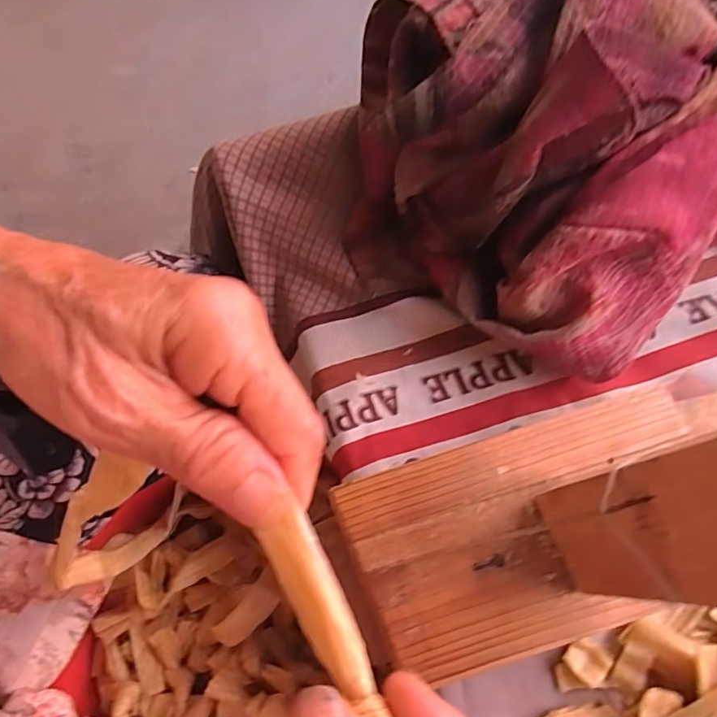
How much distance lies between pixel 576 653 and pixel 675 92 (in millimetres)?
239

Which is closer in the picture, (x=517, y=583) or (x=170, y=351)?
(x=170, y=351)

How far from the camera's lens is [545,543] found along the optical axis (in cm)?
21.1

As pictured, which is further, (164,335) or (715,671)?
(715,671)

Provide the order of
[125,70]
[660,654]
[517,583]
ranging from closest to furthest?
1. [517,583]
2. [660,654]
3. [125,70]

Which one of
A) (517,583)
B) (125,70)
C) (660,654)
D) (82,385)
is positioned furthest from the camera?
(125,70)

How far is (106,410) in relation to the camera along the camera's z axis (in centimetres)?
12.6

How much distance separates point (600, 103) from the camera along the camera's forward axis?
21.0cm

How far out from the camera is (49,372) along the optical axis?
130 millimetres

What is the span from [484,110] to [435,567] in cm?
19.0

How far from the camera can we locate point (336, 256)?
291 millimetres

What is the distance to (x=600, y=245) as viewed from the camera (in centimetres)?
23.6

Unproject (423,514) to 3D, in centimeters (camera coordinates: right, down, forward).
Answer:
(2.6, 6.7, 21.3)

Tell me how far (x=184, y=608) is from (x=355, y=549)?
22.0 cm

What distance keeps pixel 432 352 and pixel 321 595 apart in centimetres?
17.0

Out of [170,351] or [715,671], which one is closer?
[170,351]

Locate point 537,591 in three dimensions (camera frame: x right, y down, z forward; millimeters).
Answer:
(72, 95, 204)

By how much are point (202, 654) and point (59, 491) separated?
16.3 centimetres

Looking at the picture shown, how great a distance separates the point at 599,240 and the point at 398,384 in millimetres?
108

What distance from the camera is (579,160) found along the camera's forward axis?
0.241 meters

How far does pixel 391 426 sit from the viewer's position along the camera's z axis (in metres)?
0.270

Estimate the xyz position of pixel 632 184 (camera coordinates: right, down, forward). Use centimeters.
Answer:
(10.8, -6.5, 23.4)

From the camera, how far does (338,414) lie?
0.885ft
